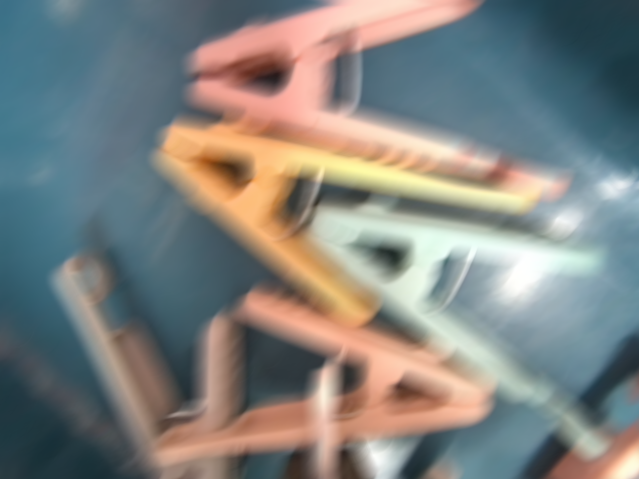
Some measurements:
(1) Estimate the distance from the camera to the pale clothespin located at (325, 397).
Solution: Roughly 88 millimeters from the viewpoint.
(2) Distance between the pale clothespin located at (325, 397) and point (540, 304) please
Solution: Approximately 54 millimeters.
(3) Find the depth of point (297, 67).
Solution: Close to 84 millimeters.
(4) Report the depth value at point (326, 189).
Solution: 93 millimeters, roughly.
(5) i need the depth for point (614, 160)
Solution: The camera is 86 millimeters from point (614, 160).
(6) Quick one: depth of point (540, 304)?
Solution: I'd estimate 92 millimeters.
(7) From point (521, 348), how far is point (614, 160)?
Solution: I'd say 44 millimeters.
